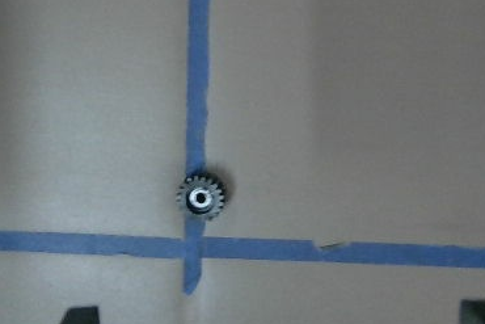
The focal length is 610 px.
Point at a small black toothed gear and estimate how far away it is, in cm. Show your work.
Pixel: (199, 197)
Edges: (180, 184), (223, 205)
Size in the image = √((223 − 180)² + (205 − 184)²) = 48 px
True size ≈ 2.2 cm
Depth = focal length × true size ÷ size in the image = 610 × 2.2 ÷ 48 = 28.0 cm
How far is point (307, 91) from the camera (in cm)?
27.1
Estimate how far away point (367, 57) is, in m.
0.267
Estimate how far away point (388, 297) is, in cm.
27.7
